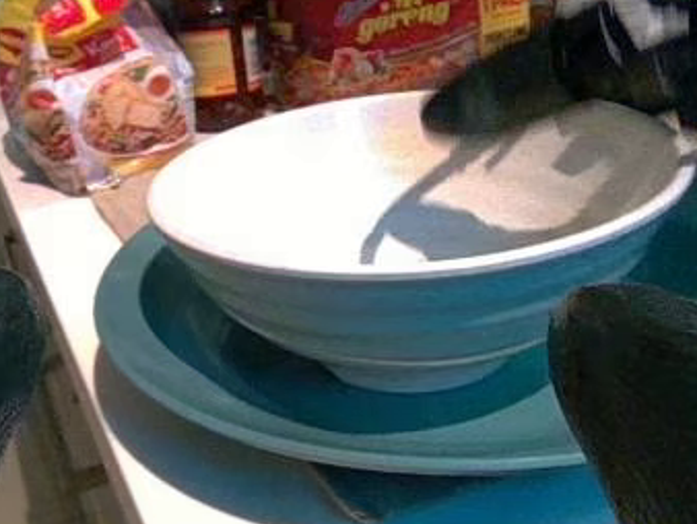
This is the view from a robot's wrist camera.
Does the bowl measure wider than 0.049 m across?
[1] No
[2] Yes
2
